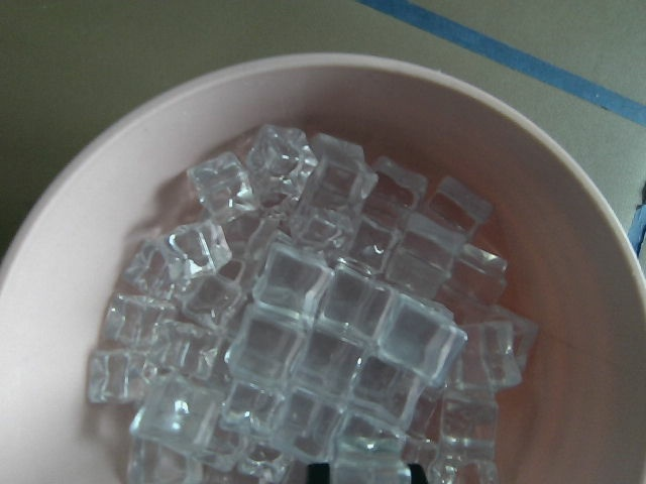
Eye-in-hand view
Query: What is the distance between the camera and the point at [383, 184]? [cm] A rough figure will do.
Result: 18 centimetres
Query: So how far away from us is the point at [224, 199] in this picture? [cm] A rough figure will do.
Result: 17 centimetres
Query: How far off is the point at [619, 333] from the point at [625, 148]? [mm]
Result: 131 millimetres
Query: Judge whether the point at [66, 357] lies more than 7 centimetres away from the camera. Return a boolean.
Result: true
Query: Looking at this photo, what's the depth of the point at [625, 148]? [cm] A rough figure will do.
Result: 24 centimetres
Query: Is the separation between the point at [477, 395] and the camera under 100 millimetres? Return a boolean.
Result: false
